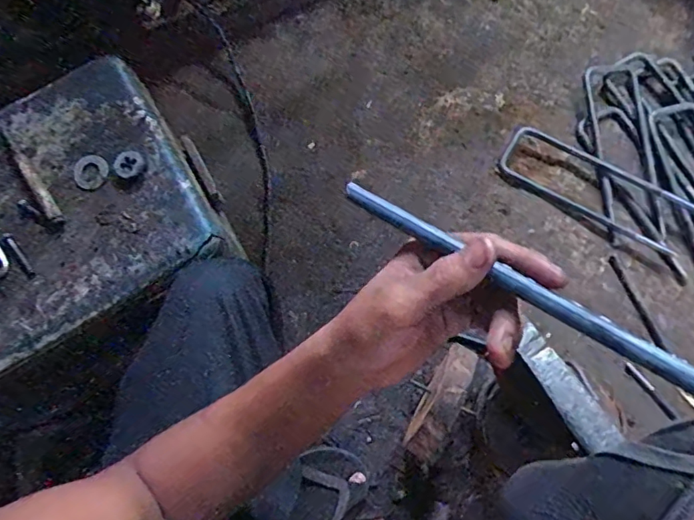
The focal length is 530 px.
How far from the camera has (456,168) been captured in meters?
1.073

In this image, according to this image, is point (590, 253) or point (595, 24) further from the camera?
point (595, 24)

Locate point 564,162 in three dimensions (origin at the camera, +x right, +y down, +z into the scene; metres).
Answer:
(0.435, -0.195, 1.056)

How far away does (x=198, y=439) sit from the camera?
1.230ft

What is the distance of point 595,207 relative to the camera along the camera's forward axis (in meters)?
1.023

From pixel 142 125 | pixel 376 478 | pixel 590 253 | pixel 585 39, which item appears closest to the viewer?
pixel 142 125

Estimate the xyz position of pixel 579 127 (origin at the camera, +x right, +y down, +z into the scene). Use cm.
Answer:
(47.3, -27.1, 107.7)

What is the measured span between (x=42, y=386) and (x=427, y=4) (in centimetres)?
106.1

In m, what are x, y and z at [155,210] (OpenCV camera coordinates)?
(-0.237, -0.061, 0.652)

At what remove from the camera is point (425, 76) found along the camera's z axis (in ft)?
3.687

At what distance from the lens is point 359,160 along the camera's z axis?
3.534 ft

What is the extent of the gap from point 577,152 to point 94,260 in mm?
895

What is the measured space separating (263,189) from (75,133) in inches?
15.72

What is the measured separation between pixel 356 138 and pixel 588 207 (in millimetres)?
474

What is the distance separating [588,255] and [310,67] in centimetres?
67.2

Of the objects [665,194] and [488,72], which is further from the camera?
[488,72]

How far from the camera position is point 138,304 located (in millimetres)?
634

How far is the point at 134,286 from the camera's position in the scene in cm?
63.1

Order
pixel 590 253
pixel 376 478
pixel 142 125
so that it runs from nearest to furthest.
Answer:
pixel 142 125
pixel 376 478
pixel 590 253

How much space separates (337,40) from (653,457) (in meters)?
0.955

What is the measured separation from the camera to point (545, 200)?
3.429 feet

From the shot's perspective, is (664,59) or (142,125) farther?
(664,59)

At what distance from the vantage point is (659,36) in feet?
3.728
